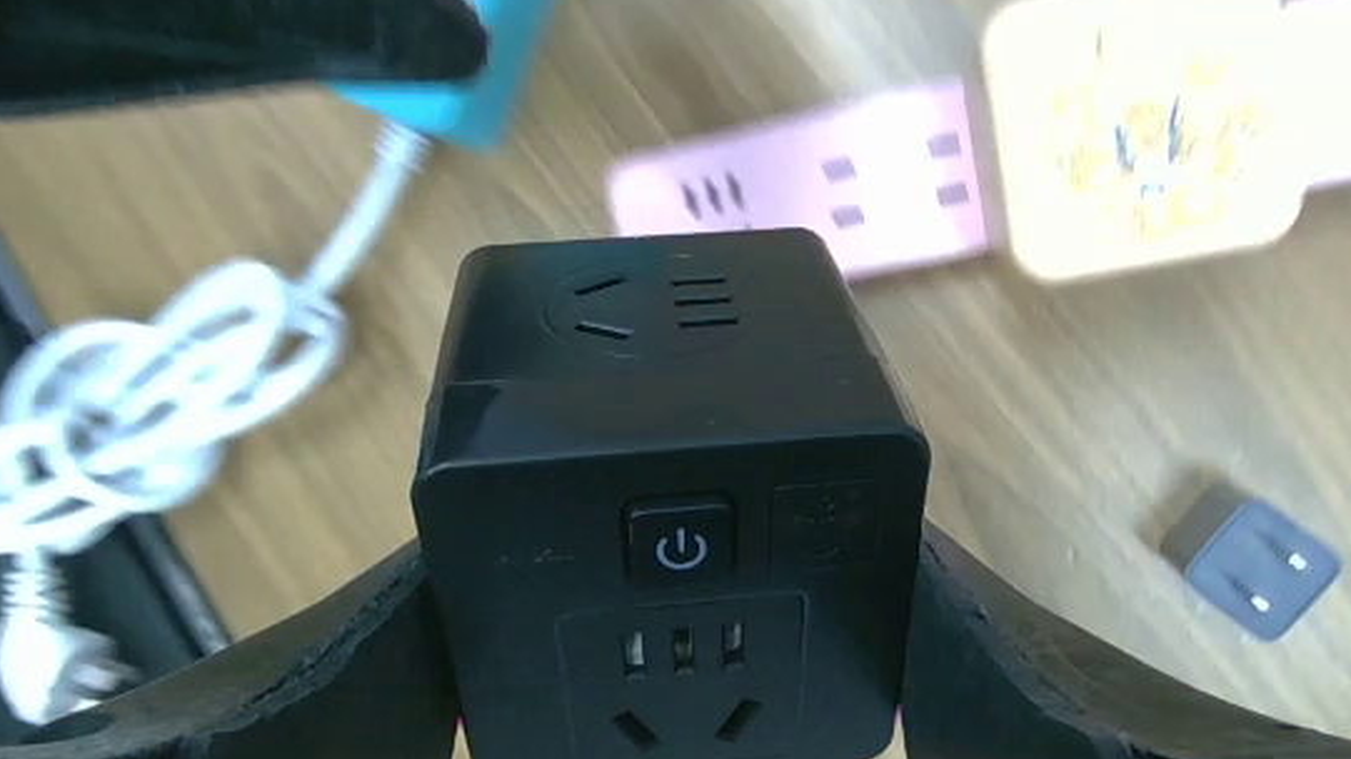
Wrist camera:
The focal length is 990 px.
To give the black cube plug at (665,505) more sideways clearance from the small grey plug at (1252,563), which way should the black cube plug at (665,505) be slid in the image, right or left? Left
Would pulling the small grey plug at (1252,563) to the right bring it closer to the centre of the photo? No
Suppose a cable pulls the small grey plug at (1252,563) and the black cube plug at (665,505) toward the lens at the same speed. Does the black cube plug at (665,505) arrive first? Yes
